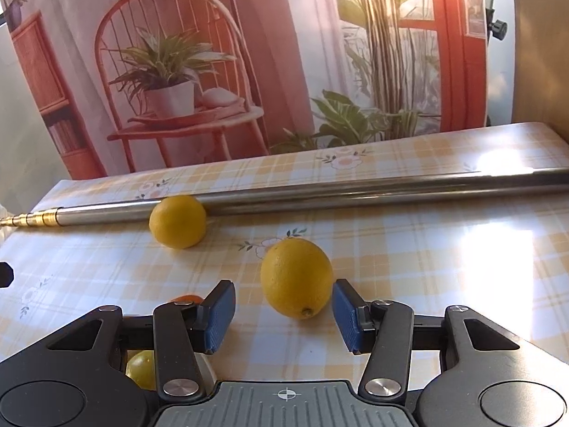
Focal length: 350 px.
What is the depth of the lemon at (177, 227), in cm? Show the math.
Physical size ≈ 5.4 cm
Opposite edges: (177, 196), (177, 248)
Apparent size = 248 - 196 = 52 px
Distance = focal length * physical size / apparent size = 350 * 5.4 / 52 = 36.3 cm
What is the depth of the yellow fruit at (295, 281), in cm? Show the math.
Physical size ≈ 5.7 cm
Opposite edges: (288, 316), (304, 239)
Apparent size = sqrt((304 - 288)^2 + (316 - 239)^2) = 79 px
Distance = focal length * physical size / apparent size = 350 * 5.7 / 79 = 25.3 cm
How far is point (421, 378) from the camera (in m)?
0.19
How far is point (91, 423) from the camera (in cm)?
4.3
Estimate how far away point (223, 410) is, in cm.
5.2
